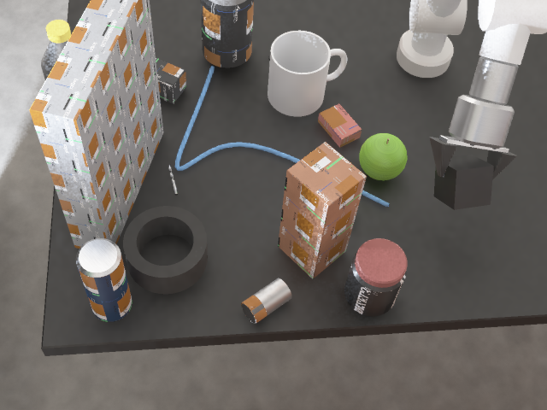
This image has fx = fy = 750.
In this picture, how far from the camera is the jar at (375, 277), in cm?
93.7 cm from the camera.
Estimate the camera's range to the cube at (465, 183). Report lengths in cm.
I'd say 97.2 cm.
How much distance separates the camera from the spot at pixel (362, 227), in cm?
Close to 109.2 cm.
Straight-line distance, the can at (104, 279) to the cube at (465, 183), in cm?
They're about 46.8 cm apart.
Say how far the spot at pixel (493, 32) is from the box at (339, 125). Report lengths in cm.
Looks like 30.1 cm.
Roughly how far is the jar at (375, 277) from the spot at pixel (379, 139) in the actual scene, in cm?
Around 24.9 cm.
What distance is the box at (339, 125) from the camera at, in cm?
Roughly 116.4 cm from the viewpoint.
